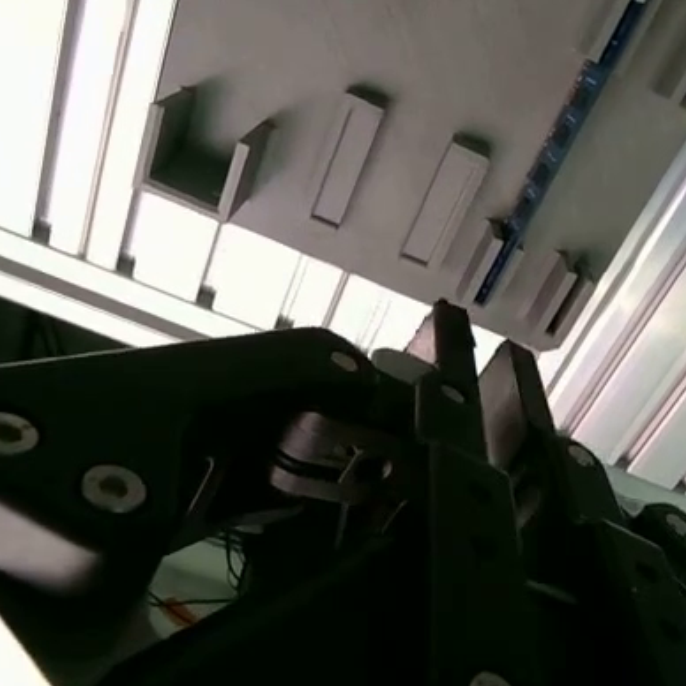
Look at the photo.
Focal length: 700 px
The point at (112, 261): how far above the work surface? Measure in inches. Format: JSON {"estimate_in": 0.0}
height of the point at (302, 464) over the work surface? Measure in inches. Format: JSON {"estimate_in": 9.0}
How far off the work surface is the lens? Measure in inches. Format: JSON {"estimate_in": 12.4}
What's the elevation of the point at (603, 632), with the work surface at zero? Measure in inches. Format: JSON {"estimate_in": 10.1}
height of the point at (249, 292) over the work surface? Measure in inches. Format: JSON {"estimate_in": 0.0}
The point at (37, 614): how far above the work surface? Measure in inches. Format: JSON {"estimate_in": 10.6}
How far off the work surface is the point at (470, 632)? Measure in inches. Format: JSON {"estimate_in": 10.5}
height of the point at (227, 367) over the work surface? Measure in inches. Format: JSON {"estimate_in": 9.1}
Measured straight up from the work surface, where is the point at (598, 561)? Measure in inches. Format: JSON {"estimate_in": 9.7}
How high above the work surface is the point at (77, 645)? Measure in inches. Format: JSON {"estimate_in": 10.7}
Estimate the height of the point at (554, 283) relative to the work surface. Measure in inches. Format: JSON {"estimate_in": 0.8}
